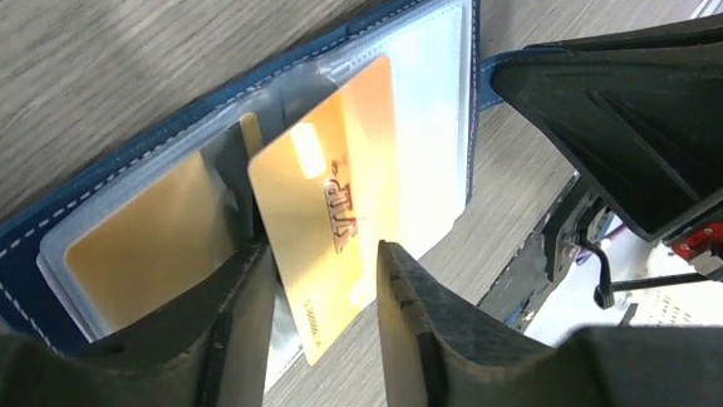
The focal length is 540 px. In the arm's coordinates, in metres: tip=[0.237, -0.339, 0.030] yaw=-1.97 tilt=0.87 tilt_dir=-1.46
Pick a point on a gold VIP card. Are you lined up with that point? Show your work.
Gold VIP card: at (325, 168)
Where the gripper would land if lowered straight down: (303, 237)
Error right in the image: about 0.010 m
Error up in the image: about 0.018 m
Image right, in the arm's axes = (cos(yaw), sin(yaw)) = (cos(-1.97), sin(-1.97)) = (-0.389, -0.921)
Image up, in the arm's axes = (-sin(yaw), cos(yaw)) = (0.921, -0.389)
Move = error right * image right + error up * image up = 0.010 * (-0.389, -0.921) + 0.018 * (0.921, -0.389) = (0.013, -0.016) m
New position = tip + move = (0.237, -0.339) + (0.013, -0.016) = (0.250, -0.355) m
Distance to move = sqrt(0.013^2 + (-0.016)^2) = 0.021 m
Lined up (within 0.02 m)? 0.021 >= 0.02, so no
